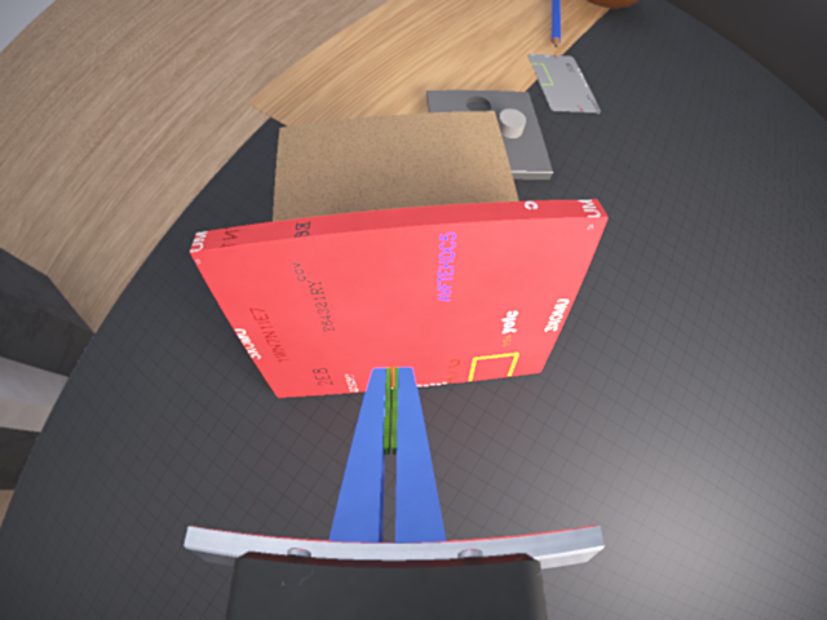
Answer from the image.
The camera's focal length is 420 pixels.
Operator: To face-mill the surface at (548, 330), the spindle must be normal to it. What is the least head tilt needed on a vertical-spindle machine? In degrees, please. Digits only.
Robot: 71
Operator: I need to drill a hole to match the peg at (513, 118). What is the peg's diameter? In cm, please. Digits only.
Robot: 2.2
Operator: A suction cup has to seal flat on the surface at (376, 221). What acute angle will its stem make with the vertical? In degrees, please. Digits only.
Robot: 19
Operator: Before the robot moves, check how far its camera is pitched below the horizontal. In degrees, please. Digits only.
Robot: 73
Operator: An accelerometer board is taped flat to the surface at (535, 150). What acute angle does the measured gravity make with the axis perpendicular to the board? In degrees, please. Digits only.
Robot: 0
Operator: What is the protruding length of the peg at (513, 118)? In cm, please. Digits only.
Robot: 1.3
